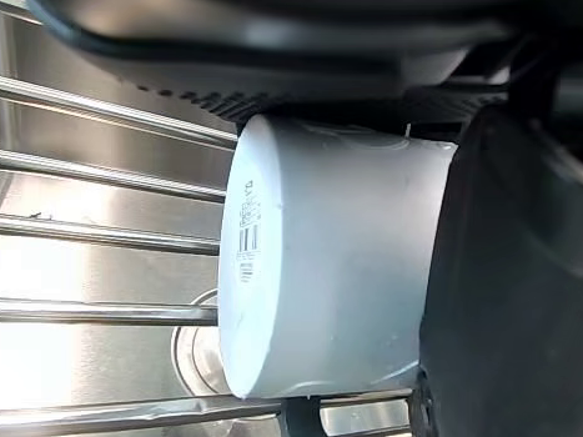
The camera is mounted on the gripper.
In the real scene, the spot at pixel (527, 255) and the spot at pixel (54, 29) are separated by 7.1 centimeters, point to point.
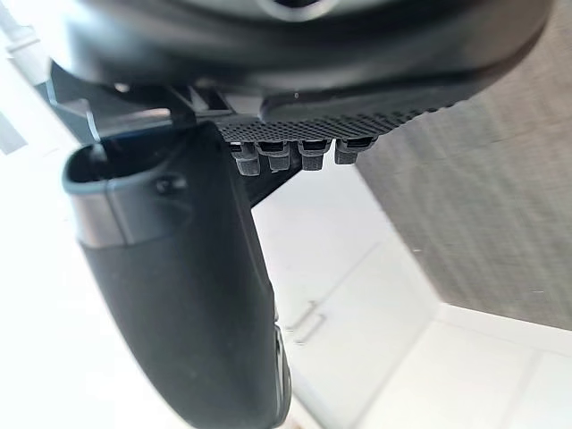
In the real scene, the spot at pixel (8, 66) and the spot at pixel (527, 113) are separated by 119.0 centimeters, point to point.
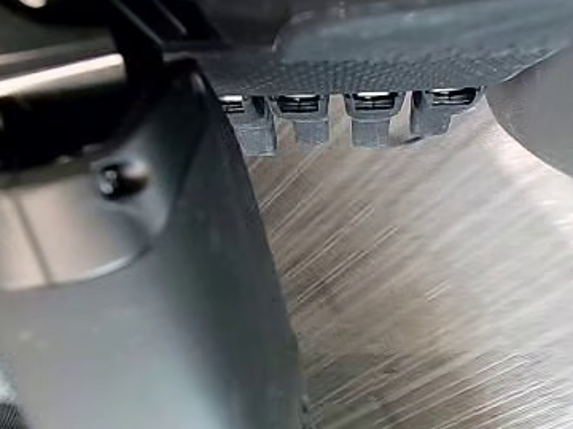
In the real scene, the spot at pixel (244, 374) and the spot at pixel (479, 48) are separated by 5.6 centimeters, point to point.
